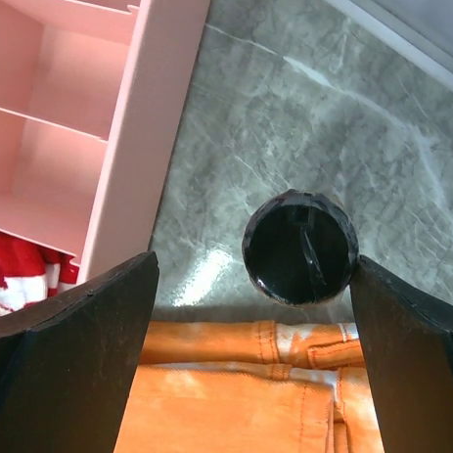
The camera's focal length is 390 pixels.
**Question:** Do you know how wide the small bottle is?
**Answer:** approx. 1.6 in

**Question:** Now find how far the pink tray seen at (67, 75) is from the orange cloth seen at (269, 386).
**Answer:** approx. 9.2 in

